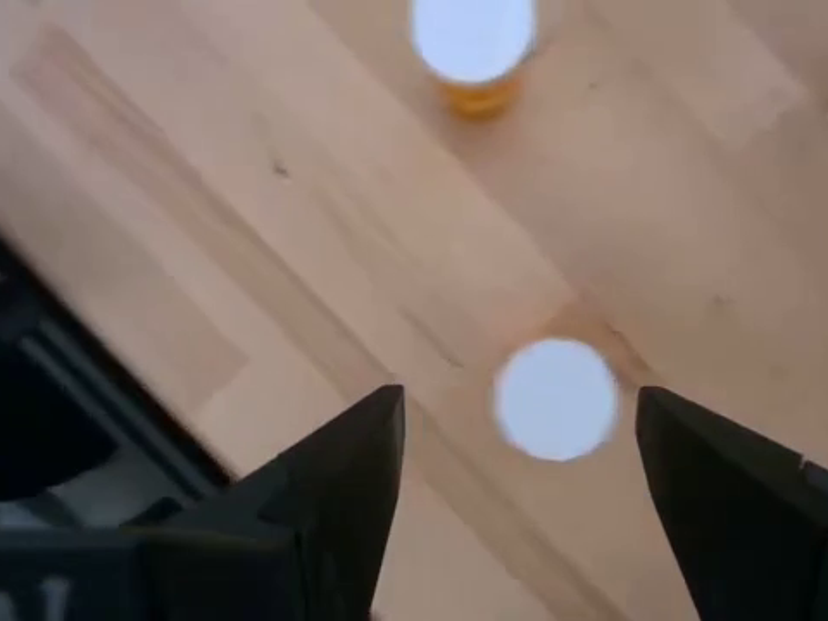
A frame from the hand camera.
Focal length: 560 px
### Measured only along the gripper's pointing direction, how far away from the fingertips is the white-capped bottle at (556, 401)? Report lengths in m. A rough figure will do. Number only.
0.09

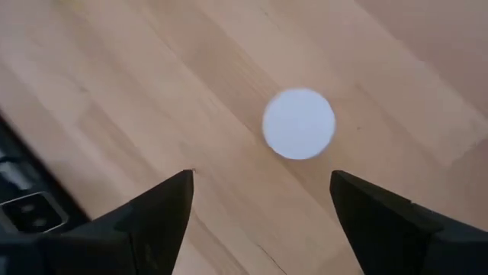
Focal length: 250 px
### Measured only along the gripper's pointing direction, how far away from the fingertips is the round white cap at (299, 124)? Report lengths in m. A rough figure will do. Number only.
0.05

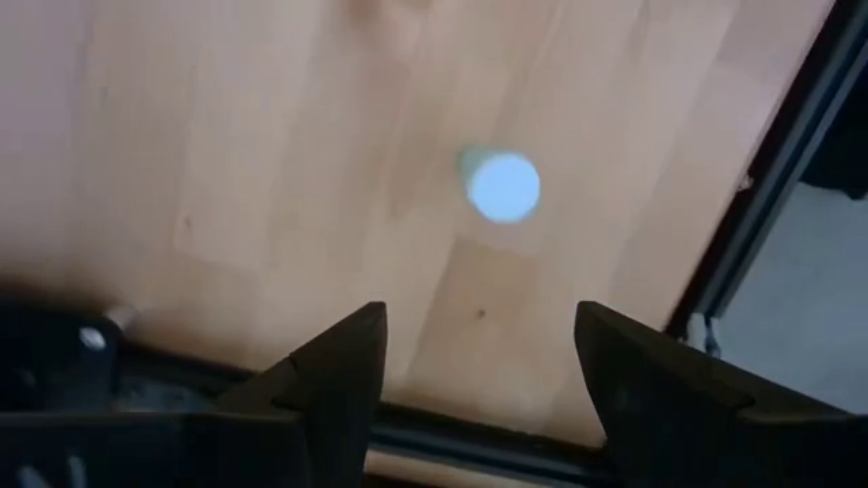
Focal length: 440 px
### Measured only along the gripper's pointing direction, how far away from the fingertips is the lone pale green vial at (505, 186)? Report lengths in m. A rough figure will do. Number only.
0.07

